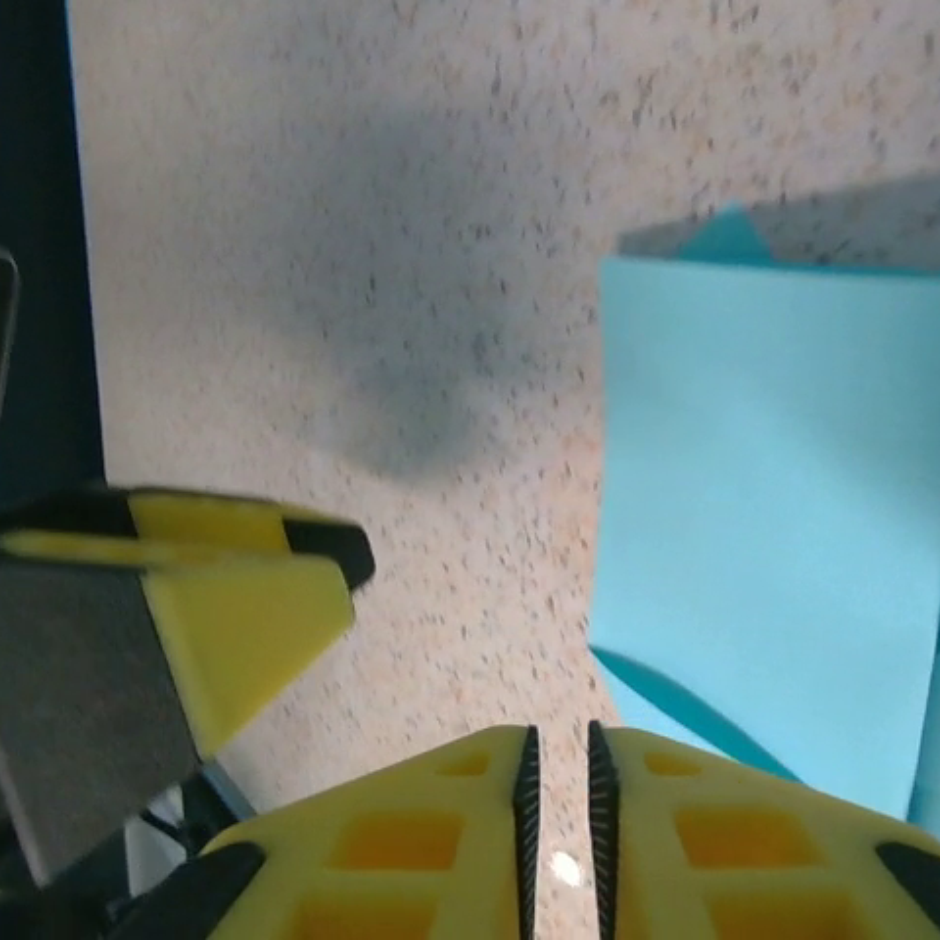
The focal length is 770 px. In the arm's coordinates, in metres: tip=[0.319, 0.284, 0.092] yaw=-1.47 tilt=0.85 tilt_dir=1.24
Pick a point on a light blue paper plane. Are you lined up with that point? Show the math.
Light blue paper plane: at (792, 621)
Where the gripper would land if it went straight down: (861, 614)
Error right in the picture: about -0.016 m
Error up in the picture: about -0.005 m
Picture right, in the arm's axes = (cos(yaw), sin(yaw)) = (cos(-1.47), sin(-1.47)) = (0.101, -0.995)
Picture up, in the arm's axes = (-sin(yaw), cos(yaw)) = (0.995, 0.101)
Move = error right * picture right + error up * picture up = -0.016 * (0.101, -0.995) + (-0.005) * (0.995, 0.101) = (-0.007, 0.015) m
New position = tip + move = (0.319, 0.284) + (-0.007, 0.015) = (0.312, 0.299) m
Length of the move = sqrt((-0.007)^2 + 0.015^2) = 0.017 m
Lined up (within 0.02 m)? 0.017 < 0.02, so yes
